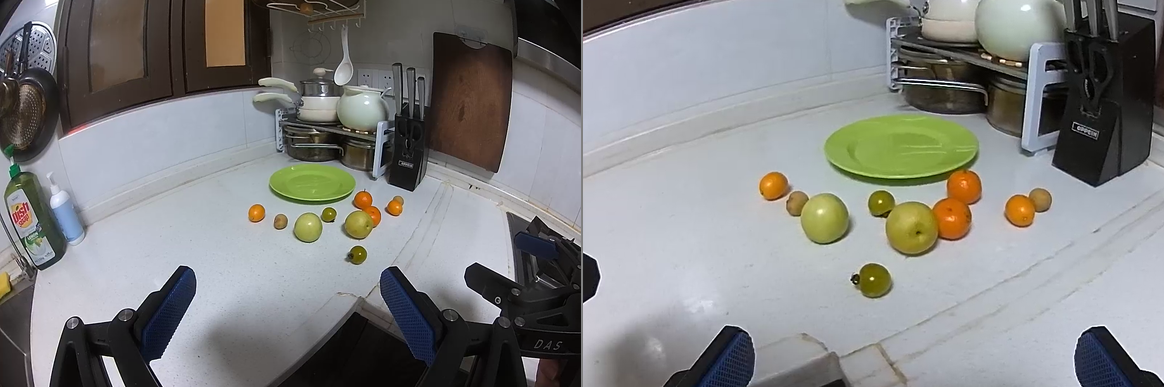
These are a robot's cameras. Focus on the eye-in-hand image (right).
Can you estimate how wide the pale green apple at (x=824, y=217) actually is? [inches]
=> 2 inches
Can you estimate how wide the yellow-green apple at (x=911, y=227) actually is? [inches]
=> 2 inches
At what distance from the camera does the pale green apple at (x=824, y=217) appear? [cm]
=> 38 centimeters
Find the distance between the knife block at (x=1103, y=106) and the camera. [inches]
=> 18 inches
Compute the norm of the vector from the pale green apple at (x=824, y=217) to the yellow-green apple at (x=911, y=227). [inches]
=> 3 inches
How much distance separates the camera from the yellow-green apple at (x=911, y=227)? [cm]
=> 36 centimeters
